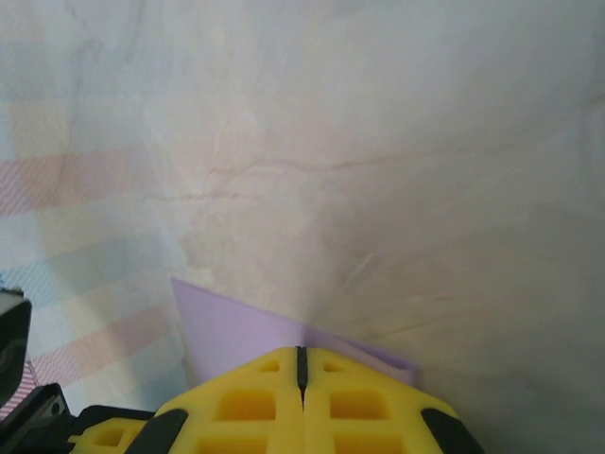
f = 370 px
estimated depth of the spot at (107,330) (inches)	8.7
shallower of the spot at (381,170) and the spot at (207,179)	spot at (381,170)
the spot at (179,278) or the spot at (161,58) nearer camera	spot at (161,58)
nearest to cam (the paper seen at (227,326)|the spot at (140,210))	paper seen at (227,326)
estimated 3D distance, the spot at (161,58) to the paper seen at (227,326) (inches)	3.2
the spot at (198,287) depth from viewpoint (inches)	4.9
